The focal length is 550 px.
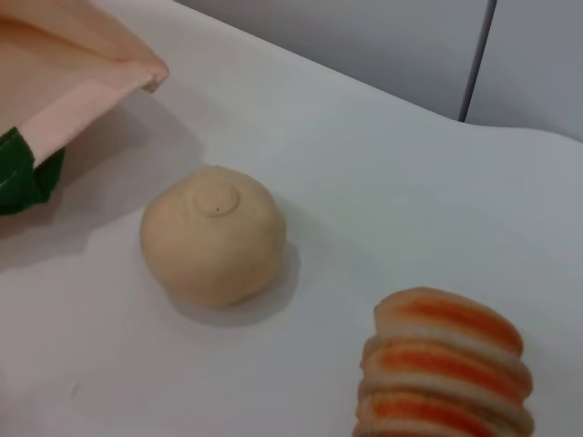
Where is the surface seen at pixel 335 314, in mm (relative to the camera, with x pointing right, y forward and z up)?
(21, 306, -53)

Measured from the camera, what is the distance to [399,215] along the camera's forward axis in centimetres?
34.8

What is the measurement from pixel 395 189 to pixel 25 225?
0.23m

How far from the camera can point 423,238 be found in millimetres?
338

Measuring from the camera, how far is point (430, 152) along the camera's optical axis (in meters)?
0.38

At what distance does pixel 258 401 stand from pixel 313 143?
18.1 cm

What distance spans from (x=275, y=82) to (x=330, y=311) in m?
0.20

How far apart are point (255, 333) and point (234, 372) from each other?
2.4 centimetres

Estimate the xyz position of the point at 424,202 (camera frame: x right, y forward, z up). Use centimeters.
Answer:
(8.2, 35.5, 1.1)

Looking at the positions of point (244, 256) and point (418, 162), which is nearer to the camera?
point (244, 256)

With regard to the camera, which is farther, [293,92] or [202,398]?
[293,92]

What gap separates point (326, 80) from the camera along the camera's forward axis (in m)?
0.42

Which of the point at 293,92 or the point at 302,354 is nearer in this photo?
the point at 302,354

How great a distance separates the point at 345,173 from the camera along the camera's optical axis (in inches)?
14.46

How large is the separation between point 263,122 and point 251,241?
14.4 cm

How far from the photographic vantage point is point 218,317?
0.992 feet

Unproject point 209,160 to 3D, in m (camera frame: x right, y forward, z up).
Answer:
(-0.059, 0.368, 0.040)

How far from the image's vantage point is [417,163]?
0.38 m

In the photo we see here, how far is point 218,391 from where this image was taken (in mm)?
278

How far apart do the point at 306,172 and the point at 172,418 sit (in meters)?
0.17

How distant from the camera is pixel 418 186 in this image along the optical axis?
0.36m
